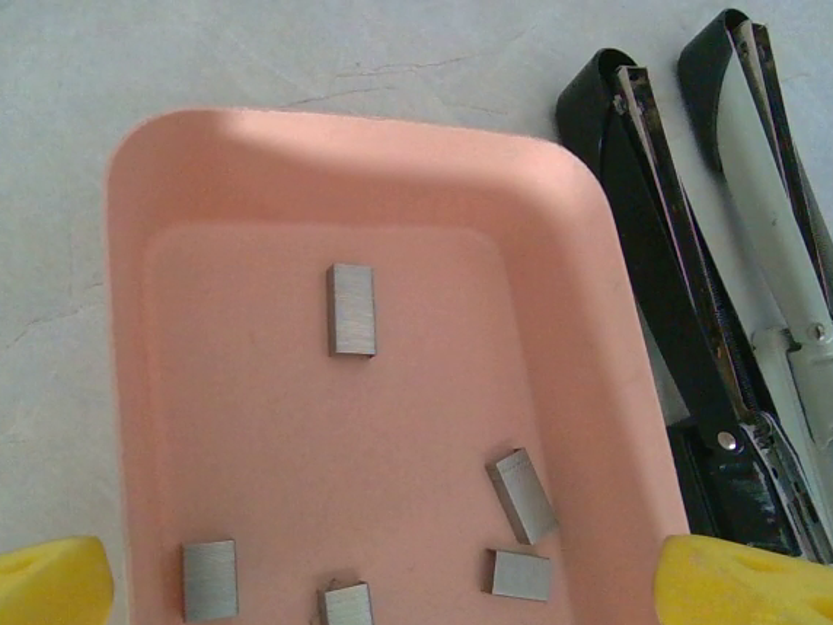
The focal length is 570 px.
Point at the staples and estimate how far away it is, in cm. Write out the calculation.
Pixel: (353, 309)
Endpoints: (349, 263), (353, 356)
Size in the image = sqrt((353 - 349)^2 + (356 - 263)^2) = 93 px
Physical size: about 2.8 cm
Depth = focal length * physical size / size in the image = 570 * 2.8 / 93 = 17.2 cm
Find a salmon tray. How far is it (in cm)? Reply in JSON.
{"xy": [358, 146], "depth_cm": 14.2}
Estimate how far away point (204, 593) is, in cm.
13.7
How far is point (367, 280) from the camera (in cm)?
17.0
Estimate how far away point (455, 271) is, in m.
0.190
